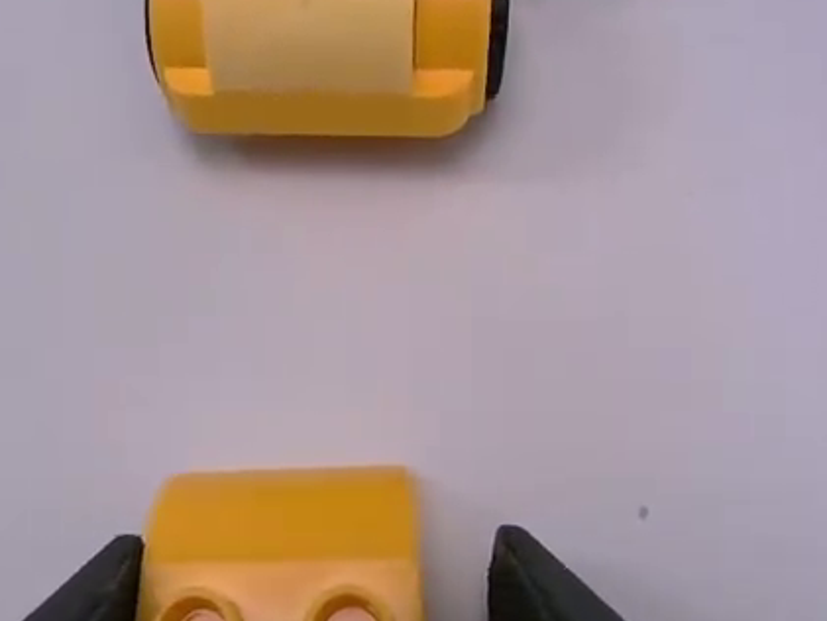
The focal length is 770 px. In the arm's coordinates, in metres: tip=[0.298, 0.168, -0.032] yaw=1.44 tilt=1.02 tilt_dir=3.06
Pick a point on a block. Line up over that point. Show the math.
Block: at (279, 517)
Spot straight below the gripper: (322, 576)
Offset right in the image ~ -0.004 m
Offset up in the image ~ 0.005 m
Image right, in the arm's axes = (cos(yaw), sin(yaw)) = (cos(1.44), sin(1.44)) = (0.130, 0.991)
Image up, in the arm's axes = (-sin(yaw), cos(yaw)) = (-0.991, 0.130)
Move = offset right * image right + offset up * image up = -0.004 * (0.130, 0.991) + 0.005 * (-0.991, 0.130) = (-0.005, -0.003) m
Goal = tip + move = (0.298, 0.168) + (-0.005, -0.003) = (0.293, 0.165) m
Distance to move = sqrt((-0.005)**2 + (-0.003)**2) = 0.006 m
Already lined up (within 0.02 m)? 0.006 < 0.02, so yes
